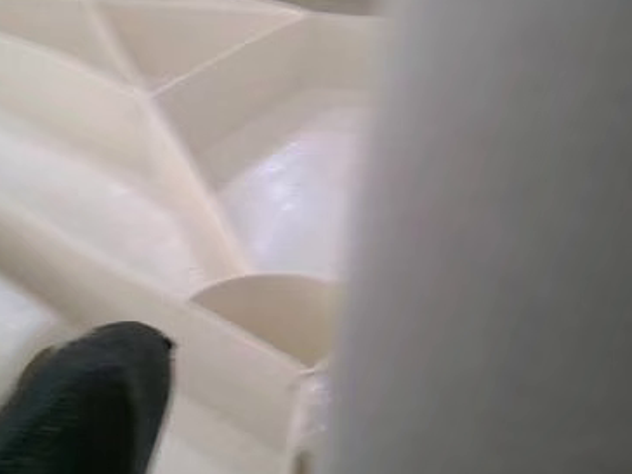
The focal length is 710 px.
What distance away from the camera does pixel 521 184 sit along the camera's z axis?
56 millimetres

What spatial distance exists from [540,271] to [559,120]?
1.2cm

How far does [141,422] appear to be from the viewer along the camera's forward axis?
0.278ft

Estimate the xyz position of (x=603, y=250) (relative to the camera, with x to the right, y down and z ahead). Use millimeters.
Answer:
(21, 1, 53)

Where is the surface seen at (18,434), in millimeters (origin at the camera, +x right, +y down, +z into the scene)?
(-28, 19, 66)

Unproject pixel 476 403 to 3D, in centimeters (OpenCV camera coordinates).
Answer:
(1.3, 1.4, 5.8)

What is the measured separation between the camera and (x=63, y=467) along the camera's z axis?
68 mm

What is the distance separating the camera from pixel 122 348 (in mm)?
87

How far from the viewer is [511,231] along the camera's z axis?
0.055 meters

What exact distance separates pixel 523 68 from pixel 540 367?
0.024 meters

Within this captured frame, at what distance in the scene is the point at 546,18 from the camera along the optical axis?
0.183 feet

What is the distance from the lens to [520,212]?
55 millimetres

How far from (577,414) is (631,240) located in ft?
0.048

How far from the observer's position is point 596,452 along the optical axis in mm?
59

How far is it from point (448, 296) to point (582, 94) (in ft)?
0.061

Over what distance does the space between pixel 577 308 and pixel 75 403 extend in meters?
0.050

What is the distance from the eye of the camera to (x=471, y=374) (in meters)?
0.057
